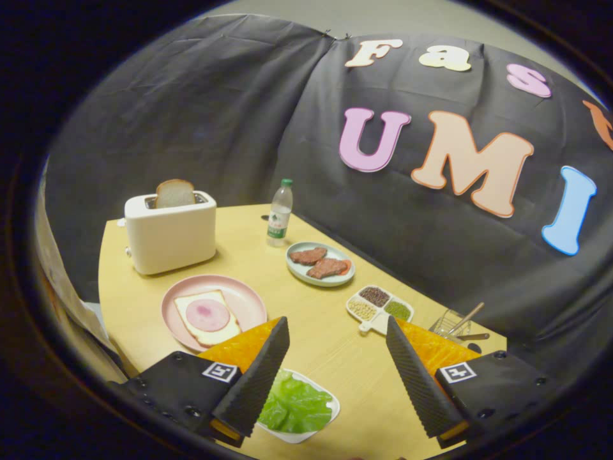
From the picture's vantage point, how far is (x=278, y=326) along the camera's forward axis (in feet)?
0.398

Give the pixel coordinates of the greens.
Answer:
[297, 405]

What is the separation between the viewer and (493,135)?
1.139ft

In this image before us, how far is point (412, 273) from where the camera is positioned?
629 mm

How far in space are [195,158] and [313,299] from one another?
81.1cm

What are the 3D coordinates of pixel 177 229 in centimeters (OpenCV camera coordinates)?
(-27.6, -0.6, 38.1)

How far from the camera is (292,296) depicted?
0.472 meters

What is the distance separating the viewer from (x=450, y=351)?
6.9 cm

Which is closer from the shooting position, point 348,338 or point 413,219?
point 348,338

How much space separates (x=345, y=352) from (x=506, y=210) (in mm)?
579

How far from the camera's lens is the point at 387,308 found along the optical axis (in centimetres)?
45.4

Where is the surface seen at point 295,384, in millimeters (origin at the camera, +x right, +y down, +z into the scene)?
(-36, 287, 252)

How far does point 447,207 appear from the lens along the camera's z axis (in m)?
0.507

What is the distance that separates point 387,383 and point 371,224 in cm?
59.0

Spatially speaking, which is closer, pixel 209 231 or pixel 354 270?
pixel 209 231

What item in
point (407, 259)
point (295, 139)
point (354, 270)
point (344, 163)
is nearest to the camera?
point (354, 270)

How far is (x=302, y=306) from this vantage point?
0.447 metres

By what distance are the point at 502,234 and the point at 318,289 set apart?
54.3cm
